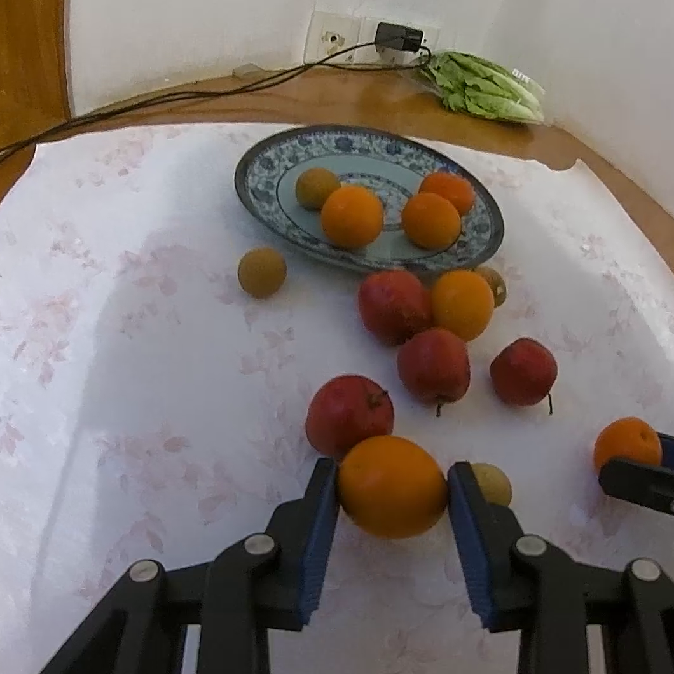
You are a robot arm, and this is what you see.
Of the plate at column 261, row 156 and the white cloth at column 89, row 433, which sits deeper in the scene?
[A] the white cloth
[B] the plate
B
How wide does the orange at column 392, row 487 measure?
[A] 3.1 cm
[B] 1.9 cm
A
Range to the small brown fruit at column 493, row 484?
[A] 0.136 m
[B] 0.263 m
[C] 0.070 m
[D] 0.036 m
A
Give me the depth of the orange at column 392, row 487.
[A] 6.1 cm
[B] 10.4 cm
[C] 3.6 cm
B
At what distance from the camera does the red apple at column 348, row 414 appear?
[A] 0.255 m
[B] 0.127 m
B
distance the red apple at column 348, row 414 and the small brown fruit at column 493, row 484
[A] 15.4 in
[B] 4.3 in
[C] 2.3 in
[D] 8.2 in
C
